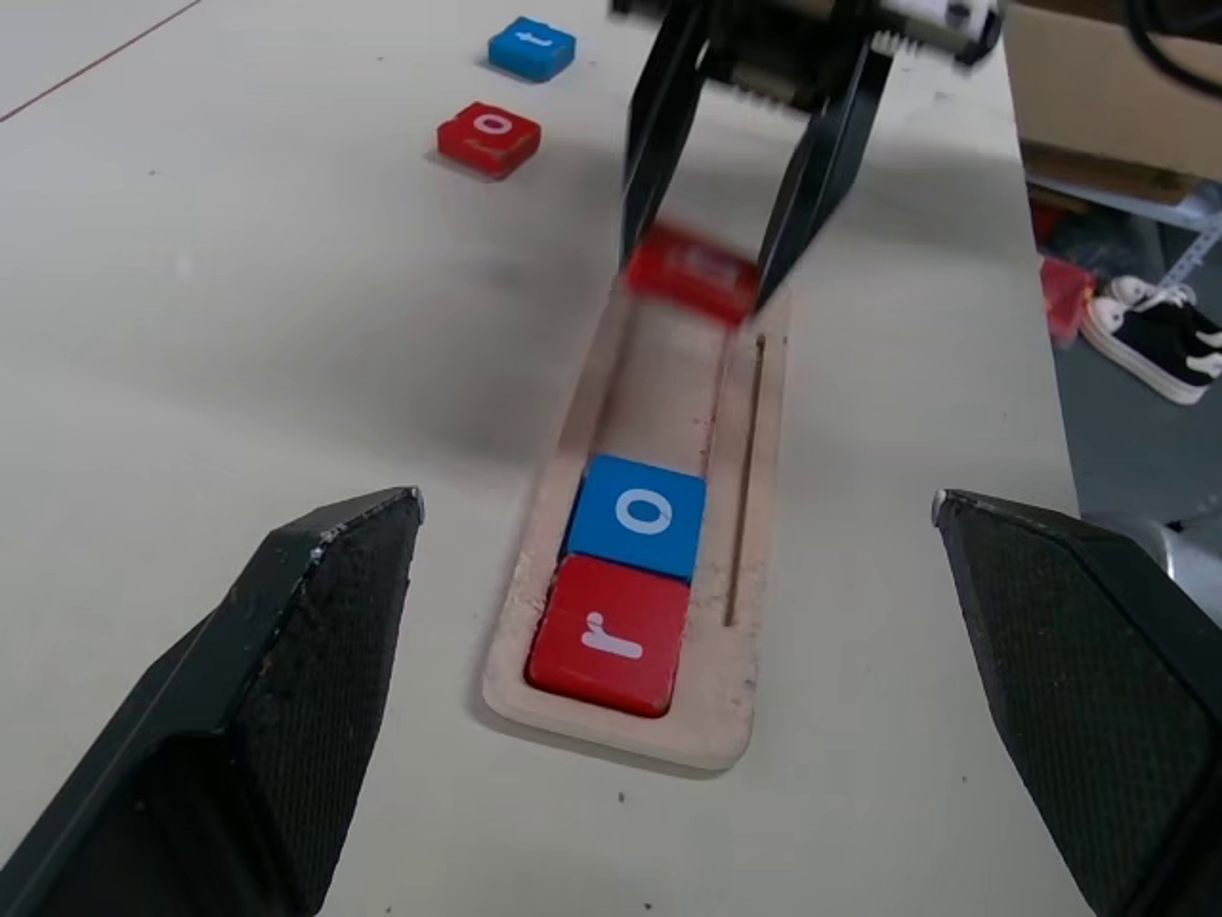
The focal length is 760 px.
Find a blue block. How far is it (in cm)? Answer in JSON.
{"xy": [638, 516], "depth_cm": 17.5}
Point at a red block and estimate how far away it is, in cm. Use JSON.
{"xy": [608, 639], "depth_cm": 15.6}
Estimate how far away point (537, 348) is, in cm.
22.5
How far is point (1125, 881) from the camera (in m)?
0.06
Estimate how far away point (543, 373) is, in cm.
22.0
